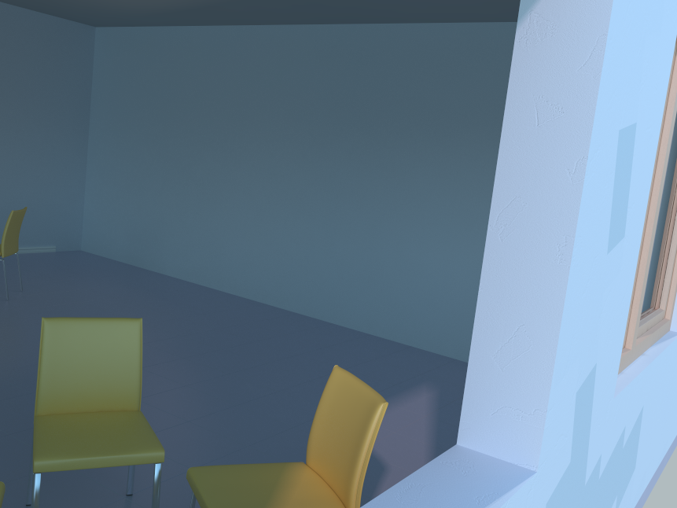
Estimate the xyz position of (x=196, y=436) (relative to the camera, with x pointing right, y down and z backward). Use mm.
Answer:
(-670, 861, -3283)

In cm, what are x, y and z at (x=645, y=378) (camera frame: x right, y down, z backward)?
(118, 48, -269)

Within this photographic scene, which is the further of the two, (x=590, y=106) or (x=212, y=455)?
(x=212, y=455)

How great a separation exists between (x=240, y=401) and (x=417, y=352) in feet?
6.00

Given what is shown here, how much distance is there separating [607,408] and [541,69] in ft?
3.75

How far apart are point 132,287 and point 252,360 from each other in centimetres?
227

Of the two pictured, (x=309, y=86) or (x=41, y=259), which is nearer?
(x=309, y=86)

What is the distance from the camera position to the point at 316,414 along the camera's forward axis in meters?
2.25

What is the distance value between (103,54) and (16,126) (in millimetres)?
1235

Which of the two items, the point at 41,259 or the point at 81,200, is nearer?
the point at 41,259

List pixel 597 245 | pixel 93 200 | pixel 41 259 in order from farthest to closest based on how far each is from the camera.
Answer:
pixel 93 200 → pixel 41 259 → pixel 597 245

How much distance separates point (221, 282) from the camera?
21.9 feet

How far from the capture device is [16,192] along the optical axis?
23.8 ft

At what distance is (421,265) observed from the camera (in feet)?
17.5

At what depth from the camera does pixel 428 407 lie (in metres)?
4.06

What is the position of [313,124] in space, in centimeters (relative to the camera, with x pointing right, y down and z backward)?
(-22, -111, -599)

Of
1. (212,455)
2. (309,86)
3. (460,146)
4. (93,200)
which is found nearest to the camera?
(212,455)

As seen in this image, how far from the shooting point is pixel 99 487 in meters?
2.71

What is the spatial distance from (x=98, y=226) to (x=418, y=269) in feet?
13.6

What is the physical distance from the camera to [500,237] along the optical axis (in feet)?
5.26

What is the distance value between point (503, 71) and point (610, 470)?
11.3ft

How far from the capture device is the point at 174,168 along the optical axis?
23.0ft

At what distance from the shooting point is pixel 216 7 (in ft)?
19.1
